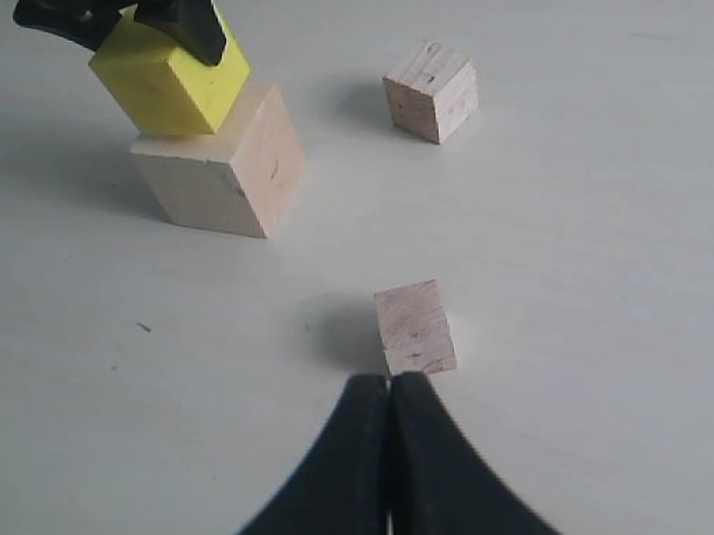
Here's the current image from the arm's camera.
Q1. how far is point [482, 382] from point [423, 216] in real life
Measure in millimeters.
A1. about 133 millimeters

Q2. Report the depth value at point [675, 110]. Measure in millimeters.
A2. about 494 millimeters

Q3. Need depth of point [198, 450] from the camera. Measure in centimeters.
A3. about 41.8 centimeters

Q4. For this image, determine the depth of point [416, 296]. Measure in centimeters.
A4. about 39.8 centimeters

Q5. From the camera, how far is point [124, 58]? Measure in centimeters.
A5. about 40.1 centimeters

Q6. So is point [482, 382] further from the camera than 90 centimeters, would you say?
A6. no

